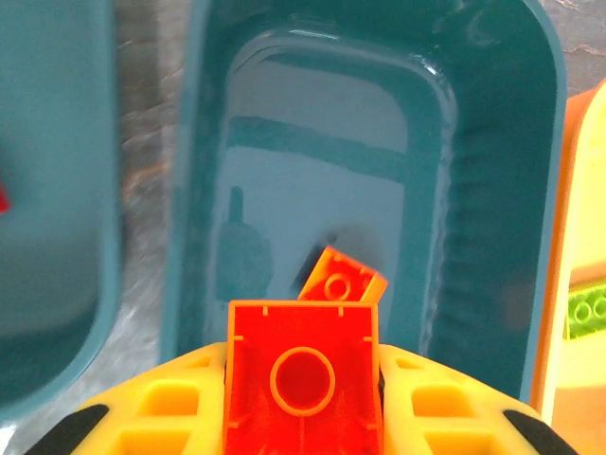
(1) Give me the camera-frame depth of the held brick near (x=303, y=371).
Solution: 3.2 in.
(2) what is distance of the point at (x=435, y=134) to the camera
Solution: 8.5 in.
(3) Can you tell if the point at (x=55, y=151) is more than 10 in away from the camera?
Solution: No.
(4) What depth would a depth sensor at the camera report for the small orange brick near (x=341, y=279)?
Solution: 7.7 in.
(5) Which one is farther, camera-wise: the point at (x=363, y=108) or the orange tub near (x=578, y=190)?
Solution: The point at (x=363, y=108).
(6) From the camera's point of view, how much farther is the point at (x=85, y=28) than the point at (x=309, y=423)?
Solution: 3.8 in.
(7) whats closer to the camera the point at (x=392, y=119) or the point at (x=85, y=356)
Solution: The point at (x=85, y=356).
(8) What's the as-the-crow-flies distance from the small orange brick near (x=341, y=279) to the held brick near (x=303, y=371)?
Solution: 4.6 in.
